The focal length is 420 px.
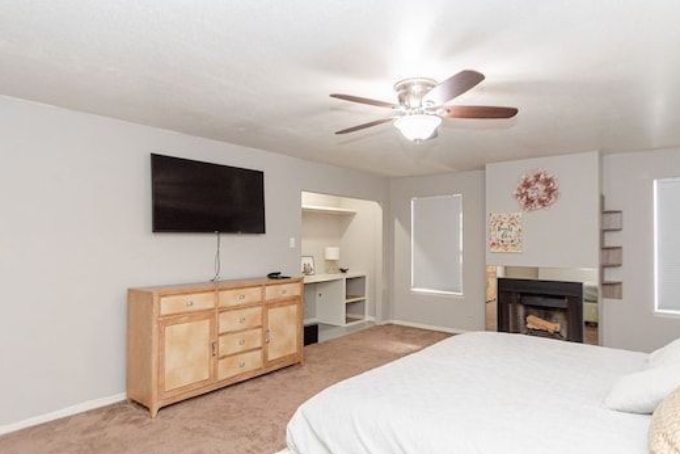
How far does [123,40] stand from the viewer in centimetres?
220

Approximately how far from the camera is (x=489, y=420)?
163 cm

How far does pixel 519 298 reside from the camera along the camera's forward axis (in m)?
5.04

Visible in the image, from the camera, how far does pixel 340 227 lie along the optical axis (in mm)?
7085

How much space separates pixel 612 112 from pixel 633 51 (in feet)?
3.82

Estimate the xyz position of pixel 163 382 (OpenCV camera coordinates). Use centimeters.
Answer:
(-136, 121, 339)

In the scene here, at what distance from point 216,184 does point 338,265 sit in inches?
123

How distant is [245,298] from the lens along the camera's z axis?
3.97m

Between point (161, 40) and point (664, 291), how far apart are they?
17.1 feet

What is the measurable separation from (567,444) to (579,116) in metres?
2.74

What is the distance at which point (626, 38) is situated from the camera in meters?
2.01

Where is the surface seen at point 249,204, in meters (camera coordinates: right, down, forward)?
(-0.95, -0.24, 4.55)

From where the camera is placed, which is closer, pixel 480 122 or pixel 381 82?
pixel 381 82

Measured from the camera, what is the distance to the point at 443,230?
6.21 metres

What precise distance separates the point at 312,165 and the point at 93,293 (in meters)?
2.78

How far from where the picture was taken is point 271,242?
491 centimetres

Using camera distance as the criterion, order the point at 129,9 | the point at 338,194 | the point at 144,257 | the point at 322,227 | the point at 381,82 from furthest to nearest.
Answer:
the point at 322,227, the point at 338,194, the point at 144,257, the point at 381,82, the point at 129,9

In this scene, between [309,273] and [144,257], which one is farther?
[309,273]

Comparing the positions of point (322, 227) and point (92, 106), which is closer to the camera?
point (92, 106)

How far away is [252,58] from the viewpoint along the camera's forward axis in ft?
7.79

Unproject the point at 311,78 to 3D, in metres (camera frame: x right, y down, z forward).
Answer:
(-0.17, -0.92, 2.63)

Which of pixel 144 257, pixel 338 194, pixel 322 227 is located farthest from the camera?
pixel 322 227

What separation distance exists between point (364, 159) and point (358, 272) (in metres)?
2.25
